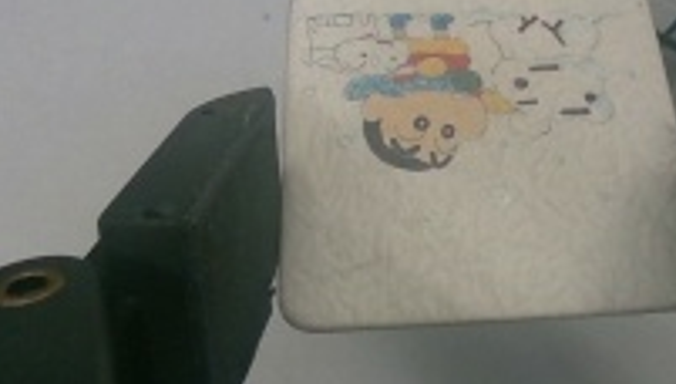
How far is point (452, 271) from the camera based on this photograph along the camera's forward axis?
8.8cm

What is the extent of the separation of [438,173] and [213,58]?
0.12 metres

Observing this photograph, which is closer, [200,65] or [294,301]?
[294,301]

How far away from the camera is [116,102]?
0.654 feet

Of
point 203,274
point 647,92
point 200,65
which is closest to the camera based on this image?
point 203,274

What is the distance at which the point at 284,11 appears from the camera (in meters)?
0.20

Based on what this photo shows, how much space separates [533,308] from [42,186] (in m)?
0.14

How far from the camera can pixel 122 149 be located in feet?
0.63

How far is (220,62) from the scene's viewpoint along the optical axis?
0.656 feet

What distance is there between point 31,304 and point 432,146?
0.159ft

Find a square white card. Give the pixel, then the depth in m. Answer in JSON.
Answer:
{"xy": [482, 156], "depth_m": 0.092}

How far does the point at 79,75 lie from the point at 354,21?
5.02 inches

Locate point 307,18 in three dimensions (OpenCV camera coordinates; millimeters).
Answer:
(-4, -24, 103)

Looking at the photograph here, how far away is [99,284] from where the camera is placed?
71 millimetres

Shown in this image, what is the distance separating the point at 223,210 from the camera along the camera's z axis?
0.250 feet

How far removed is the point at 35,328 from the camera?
0.07m

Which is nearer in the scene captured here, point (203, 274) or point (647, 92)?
point (203, 274)

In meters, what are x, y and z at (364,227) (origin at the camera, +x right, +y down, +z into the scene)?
(0.004, 0.004, 0.091)
